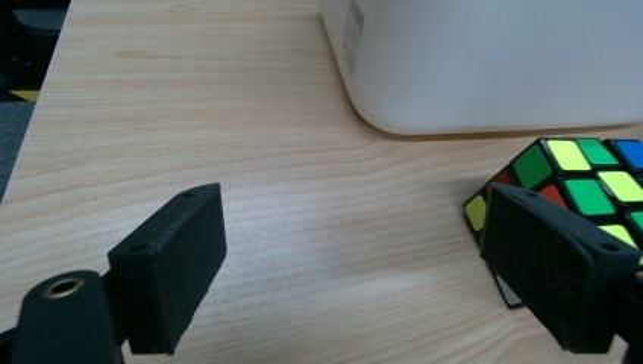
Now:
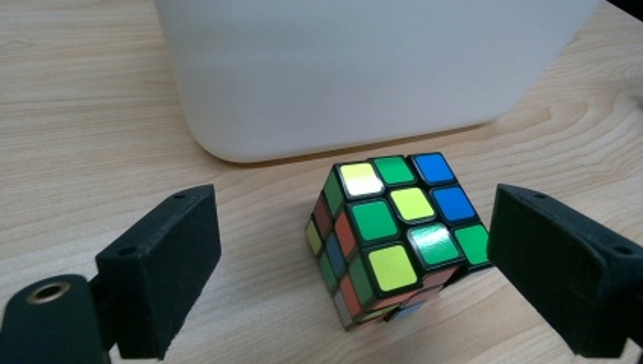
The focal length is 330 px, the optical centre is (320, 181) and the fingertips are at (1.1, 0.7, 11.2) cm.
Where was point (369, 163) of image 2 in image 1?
[572, 141]
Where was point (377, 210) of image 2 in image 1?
[590, 187]
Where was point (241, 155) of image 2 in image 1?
[399, 127]
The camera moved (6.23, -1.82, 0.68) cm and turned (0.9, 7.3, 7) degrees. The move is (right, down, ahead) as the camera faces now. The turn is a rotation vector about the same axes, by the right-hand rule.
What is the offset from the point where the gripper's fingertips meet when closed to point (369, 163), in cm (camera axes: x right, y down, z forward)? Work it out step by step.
Match in image 1: (572, 141)
Lens distortion: small
Without the rotation = (572, 141) rotated by (-0.9, -7.3, -7) degrees = (505, 124)
Shift in x = 505 - 369 = 136 px
Pixels from centre = 505 - 320 = 185 px
Depth = (focal length · move right - pixels from centre · move ahead) / shift = (330 · 6.23 - 185 · 0.68) / 136 = (2055.9 - 125.8) / 136 = 1930.1 / 136 = 14.2 cm
Right of the camera = (x - centre x) · depth / focal length = (369 - 320) · 14.2 / 330 = 2.1 cm
Down from the camera = (y - centre y) · depth / focal length = (163 - 181) · 14.2 / 330 = -0.8 cm
Offset = (right, down, depth) - fingertips = (2.1, -0.8, 14.2) - (1.1, 0.7, 11.2) = (1.0, -1.5, 3.0) cm
Between the fingers? no
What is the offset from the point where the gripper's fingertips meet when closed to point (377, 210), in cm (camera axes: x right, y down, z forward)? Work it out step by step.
Match in image 1: (590, 187)
Lens distortion: small
Without the rotation = (590, 187) rotated by (-0.9, -7.3, -7) degrees = (525, 164)
Shift in x = 525 - 377 = 148 px
Pixels from centre = 525 - 320 = 205 px
Depth = (focal length · move right - pixels from centre · move ahead) / shift = (330 · 6.23 - 205 · 0.68) / 148 = (2055.9 - 139.4) / 148 = 1916.5 / 148 = 12.9 cm
Right of the camera = (x - centre x) · depth / focal length = (377 - 320) · 12.9 / 330 = 2.2 cm
Down from the camera = (y - centre y) · depth / focal length = (210 - 181) · 12.9 / 330 = 1.1 cm
Offset = (right, down, depth) - fingertips = (2.2, 1.1, 12.9) - (1.1, 0.7, 11.2) = (1.1, 0.4, 1.7) cm
Between the fingers? no
